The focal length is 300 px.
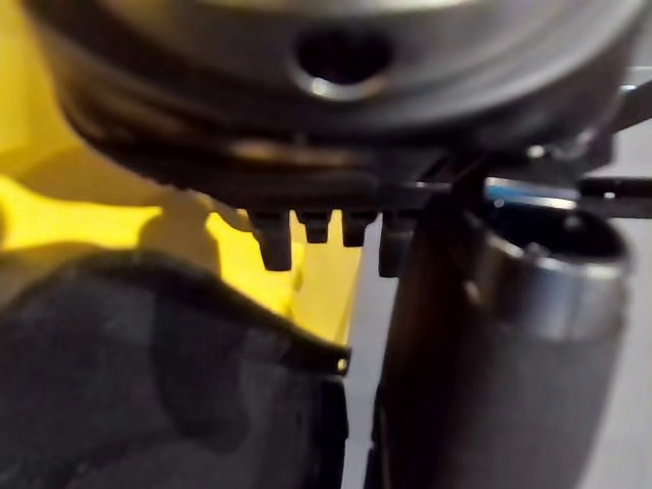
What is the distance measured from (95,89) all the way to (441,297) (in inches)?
2.46

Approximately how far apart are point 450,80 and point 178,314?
0.09 m

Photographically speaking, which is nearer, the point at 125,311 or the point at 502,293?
the point at 502,293

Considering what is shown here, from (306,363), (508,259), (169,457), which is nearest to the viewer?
(508,259)

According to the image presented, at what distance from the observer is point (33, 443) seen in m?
0.06

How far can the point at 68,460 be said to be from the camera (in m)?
0.06

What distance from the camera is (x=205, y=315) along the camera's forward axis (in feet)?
0.34

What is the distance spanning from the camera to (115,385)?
72mm

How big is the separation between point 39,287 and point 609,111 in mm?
163

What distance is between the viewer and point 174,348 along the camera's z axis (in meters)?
0.09

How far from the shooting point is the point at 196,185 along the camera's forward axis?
6.5 centimetres

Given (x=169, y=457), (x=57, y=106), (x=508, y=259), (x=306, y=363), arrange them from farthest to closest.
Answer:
1. (x=306, y=363)
2. (x=169, y=457)
3. (x=57, y=106)
4. (x=508, y=259)

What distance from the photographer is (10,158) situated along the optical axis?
65 mm

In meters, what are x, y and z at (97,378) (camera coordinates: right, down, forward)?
(-0.055, 0.026, 0.067)

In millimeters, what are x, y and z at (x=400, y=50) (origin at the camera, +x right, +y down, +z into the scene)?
(8, -28, 40)

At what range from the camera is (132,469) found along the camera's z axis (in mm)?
78

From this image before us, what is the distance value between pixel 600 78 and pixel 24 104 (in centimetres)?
11.5

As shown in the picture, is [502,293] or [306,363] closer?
[502,293]

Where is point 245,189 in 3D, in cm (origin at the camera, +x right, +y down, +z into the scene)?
(-2.1, -1.6, 6.6)

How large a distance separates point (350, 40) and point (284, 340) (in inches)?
5.37

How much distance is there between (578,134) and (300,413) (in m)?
0.15

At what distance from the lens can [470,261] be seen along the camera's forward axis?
0.137ft
